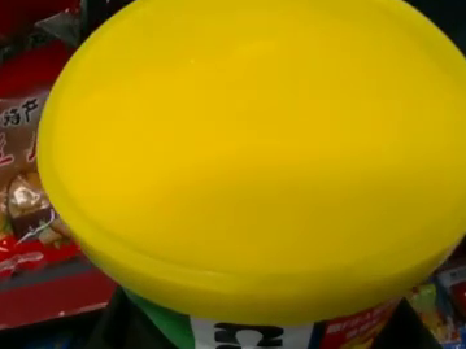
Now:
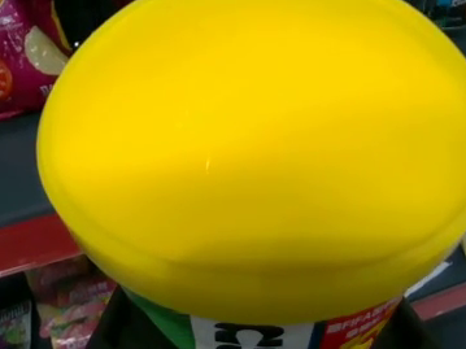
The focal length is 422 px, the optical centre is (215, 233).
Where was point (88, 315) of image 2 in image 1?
hidden
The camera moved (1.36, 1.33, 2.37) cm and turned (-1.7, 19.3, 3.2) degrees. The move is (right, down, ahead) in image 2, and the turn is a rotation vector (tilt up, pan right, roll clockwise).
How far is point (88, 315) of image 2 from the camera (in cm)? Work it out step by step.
In image 1: hidden, so can't triangulate
Depth ≈ 69.6 cm
